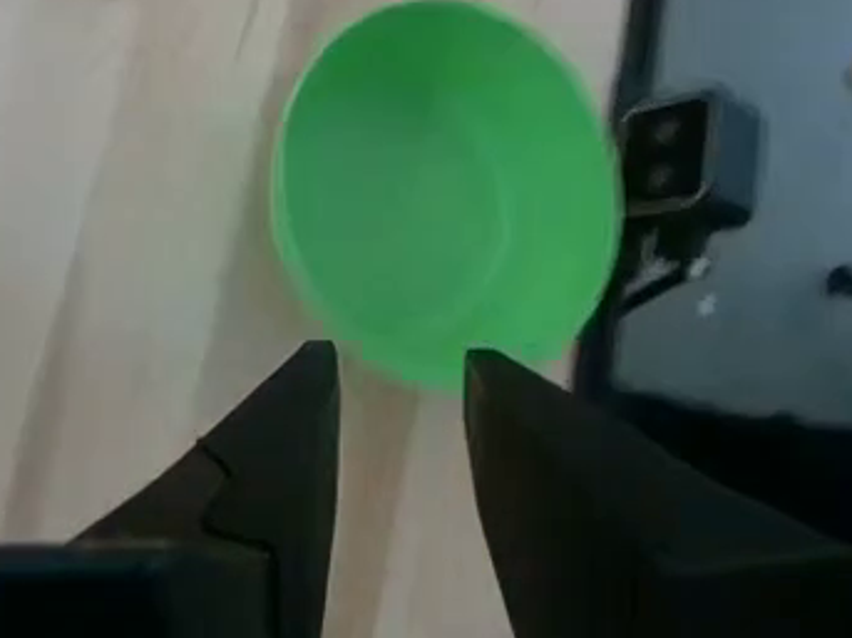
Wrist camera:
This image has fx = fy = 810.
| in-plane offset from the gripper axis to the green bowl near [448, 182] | right: 3.3 centimetres, then down: 2.5 centimetres |
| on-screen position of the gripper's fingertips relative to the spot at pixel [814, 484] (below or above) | above |
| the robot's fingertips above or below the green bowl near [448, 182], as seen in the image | below |
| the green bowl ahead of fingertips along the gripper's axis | 18.9 centimetres |
